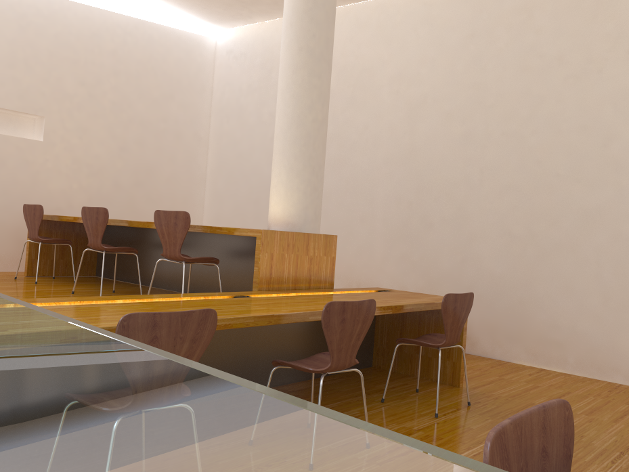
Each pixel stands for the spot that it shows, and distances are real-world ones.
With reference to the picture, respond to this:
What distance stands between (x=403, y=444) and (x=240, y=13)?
23.9 feet

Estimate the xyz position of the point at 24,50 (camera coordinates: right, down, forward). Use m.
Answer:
(-2.97, -1.90, 6.08)

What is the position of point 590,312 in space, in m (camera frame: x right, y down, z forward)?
(2.21, 0.61, 4.85)

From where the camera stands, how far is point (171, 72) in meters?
7.47

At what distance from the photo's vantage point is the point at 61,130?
21.1 feet

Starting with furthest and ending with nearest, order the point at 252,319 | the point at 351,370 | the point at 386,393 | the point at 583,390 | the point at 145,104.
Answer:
the point at 145,104, the point at 583,390, the point at 386,393, the point at 351,370, the point at 252,319

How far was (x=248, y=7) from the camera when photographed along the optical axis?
274 inches

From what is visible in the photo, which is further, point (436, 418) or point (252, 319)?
point (436, 418)

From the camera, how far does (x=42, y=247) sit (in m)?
5.82

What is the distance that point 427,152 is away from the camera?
5864 mm

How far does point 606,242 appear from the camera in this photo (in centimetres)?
480

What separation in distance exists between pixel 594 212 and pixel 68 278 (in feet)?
15.8

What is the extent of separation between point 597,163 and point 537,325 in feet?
4.65

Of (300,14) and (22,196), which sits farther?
(22,196)

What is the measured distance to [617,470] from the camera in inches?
109

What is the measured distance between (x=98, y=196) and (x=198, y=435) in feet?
21.2

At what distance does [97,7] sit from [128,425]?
265 inches

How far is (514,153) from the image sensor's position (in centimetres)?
530

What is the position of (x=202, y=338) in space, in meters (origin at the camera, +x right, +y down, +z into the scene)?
(-0.38, 0.34, 2.02)

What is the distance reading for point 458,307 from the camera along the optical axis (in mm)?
3511

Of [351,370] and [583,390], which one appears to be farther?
[583,390]

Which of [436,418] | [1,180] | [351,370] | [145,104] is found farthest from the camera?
[145,104]

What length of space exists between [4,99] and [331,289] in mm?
4076
